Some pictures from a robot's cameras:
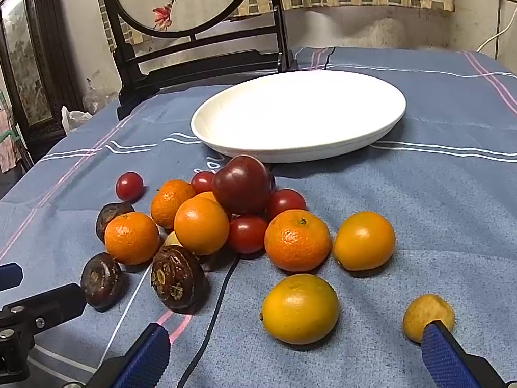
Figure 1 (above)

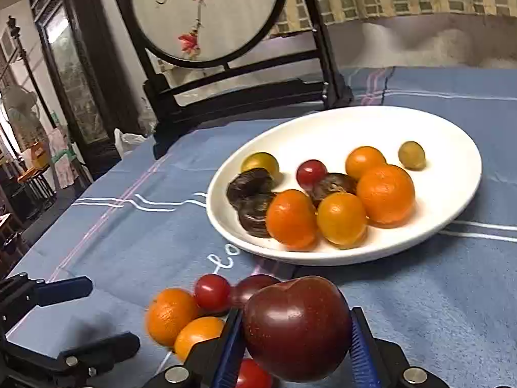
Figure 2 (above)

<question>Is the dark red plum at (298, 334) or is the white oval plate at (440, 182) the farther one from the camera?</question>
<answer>The white oval plate.</answer>
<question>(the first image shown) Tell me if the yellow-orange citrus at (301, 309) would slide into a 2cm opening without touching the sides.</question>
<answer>Nope.</answer>
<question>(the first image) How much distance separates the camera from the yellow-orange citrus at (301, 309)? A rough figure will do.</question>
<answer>15cm.</answer>
